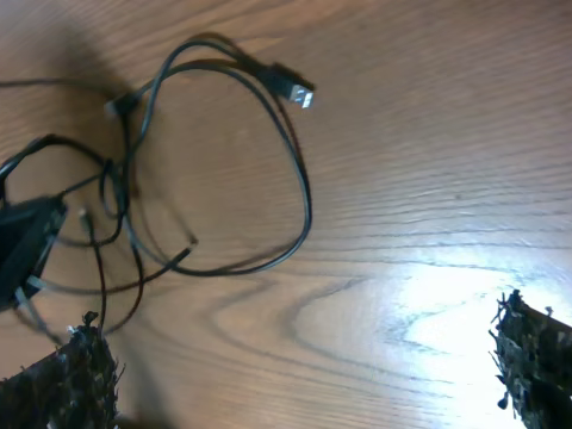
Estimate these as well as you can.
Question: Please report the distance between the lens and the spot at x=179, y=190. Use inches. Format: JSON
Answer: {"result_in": 14.2}

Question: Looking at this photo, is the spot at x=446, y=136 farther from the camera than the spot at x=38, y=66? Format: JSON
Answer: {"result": false}

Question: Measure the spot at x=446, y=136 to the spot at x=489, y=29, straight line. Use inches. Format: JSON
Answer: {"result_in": 2.4}

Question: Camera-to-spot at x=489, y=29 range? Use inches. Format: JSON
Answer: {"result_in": 8.0}

